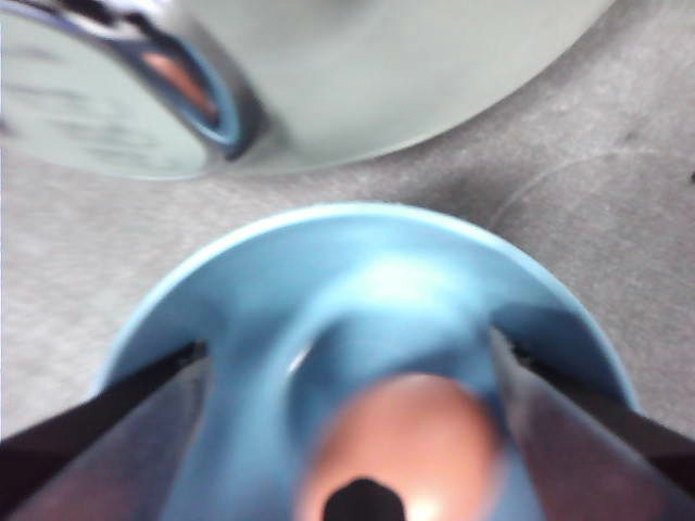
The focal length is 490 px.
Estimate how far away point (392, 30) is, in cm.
8.8
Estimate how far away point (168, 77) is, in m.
0.06
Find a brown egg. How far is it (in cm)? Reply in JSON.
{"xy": [416, 434], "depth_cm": 11.6}
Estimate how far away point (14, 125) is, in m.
0.08
